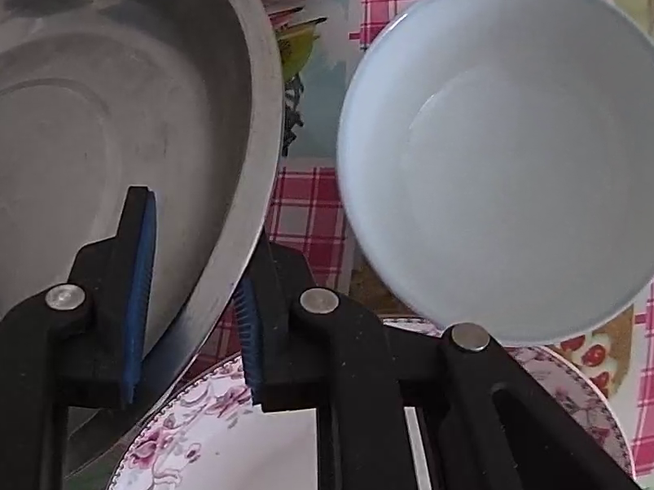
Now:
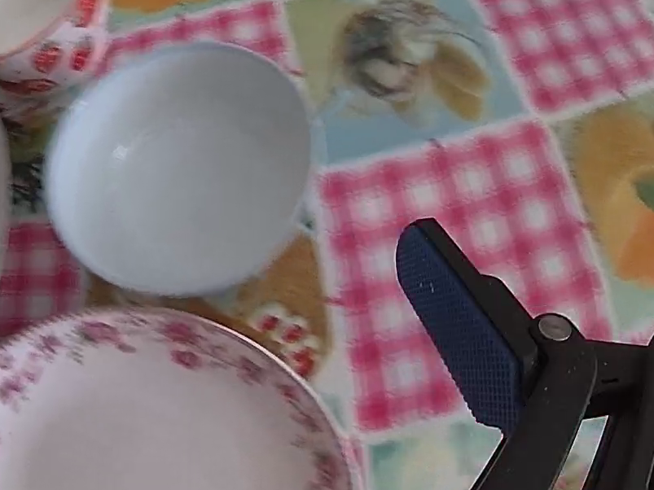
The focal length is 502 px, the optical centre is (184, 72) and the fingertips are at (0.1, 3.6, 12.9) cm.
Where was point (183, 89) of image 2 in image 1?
[518, 30]
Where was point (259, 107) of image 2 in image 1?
[614, 71]
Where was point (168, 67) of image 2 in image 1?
out of view
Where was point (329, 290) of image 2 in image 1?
[638, 306]
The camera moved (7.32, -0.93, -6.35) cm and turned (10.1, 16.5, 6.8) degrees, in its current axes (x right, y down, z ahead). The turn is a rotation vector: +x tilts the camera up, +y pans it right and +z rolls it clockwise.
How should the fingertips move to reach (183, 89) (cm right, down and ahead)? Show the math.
Same point in image 1: (518, 30)
Lens distortion: too large to triangulate
Depth: about 23.9 cm
Right of the camera = (x - centre x) * depth / focal length = (183 - 184) * 23.9 / 502 = 0.0 cm
Down from the camera = (y - centre y) * depth / focal length = (89 - 72) * 23.9 / 502 = 0.8 cm
From the fingertips = (right, down, depth) - fingertips = (0.0, 0.8, 23.9) - (0.1, 3.6, 12.9) = (-0.1, -2.8, 11.0) cm
Would the fingertips close on that exact spot? no
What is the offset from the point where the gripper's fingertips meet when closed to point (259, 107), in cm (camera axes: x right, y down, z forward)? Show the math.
Same point in image 1: (614, 71)
Lens distortion: too large to triangulate
Depth: about 21.6 cm
Right of the camera = (x - centre x) * depth / focal length = (259 - 184) * 21.6 / 502 = 3.2 cm
Down from the camera = (y - centre y) * depth / focal length = (107 - 72) * 21.6 / 502 = 1.5 cm
From the fingertips = (right, down, depth) - fingertips = (3.2, 1.5, 21.6) - (0.1, 3.6, 12.9) = (3.1, -2.1, 8.7) cm
Would the fingertips close on that exact spot? no
